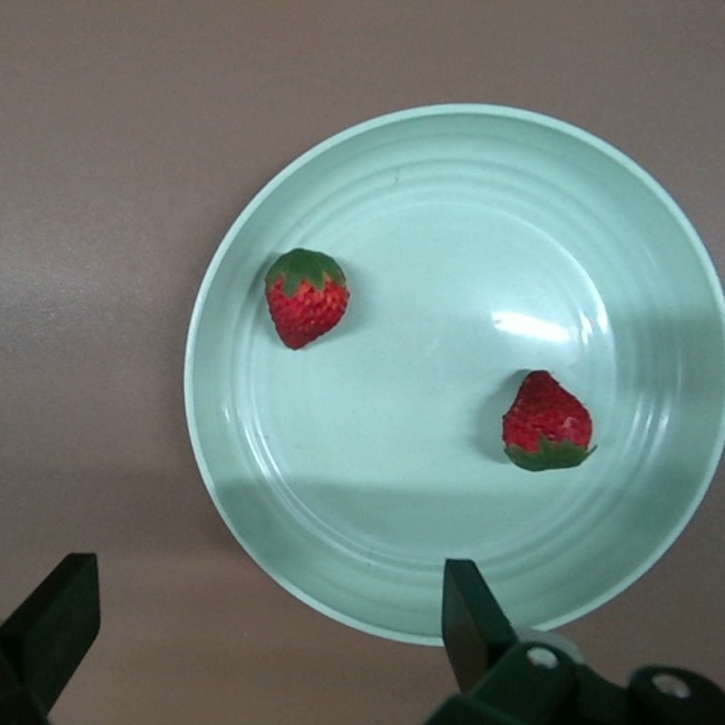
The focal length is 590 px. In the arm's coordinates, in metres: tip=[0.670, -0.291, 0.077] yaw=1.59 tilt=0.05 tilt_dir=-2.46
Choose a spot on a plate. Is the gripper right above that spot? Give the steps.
Plate: at (506, 248)
Going straight down, the gripper lands at: (286, 519)
Offset right in the picture ~ 0.087 m
Offset up in the picture ~ 0.104 m
Picture right, in the arm's axes = (cos(yaw), sin(yaw)) = (cos(1.59), sin(1.59)) = (-0.019, 1.000)
Picture up, in the arm's axes = (-sin(yaw), cos(yaw)) = (-1.000, -0.019)
Move = offset right * picture right + offset up * picture up = 0.087 * (-0.019, 1.000) + 0.104 * (-1.000, -0.019) = (-0.106, 0.085) m
Target = tip + move = (0.670, -0.291) + (-0.106, 0.085) = (0.564, -0.206) m
Length of the move = sqrt((-0.106)**2 + 0.085**2) = 0.136 m
Lined up (within 0.02 m)? 0.136 >= 0.02, so no
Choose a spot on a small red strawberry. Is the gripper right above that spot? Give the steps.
Small red strawberry: at (308, 293)
Going straight down, the gripper lands at: (286, 519)
Offset right in the picture ~ 0.011 m
Offset up in the picture ~ 0.086 m
Picture right, in the arm's axes = (cos(yaw), sin(yaw)) = (cos(1.59), sin(1.59)) = (-0.019, 1.000)
Picture up, in the arm's axes = (-sin(yaw), cos(yaw)) = (-1.000, -0.019)
Move = offset right * picture right + offset up * picture up = 0.011 * (-0.019, 1.000) + 0.086 * (-1.000, -0.019) = (-0.086, 0.009) m
Target = tip + move = (0.670, -0.291) + (-0.086, 0.009) = (0.584, -0.282) m
Length of the move = sqrt((-0.086)**2 + 0.009**2) = 0.086 m
Lined up (within 0.02 m)? 0.086 >= 0.02, so no
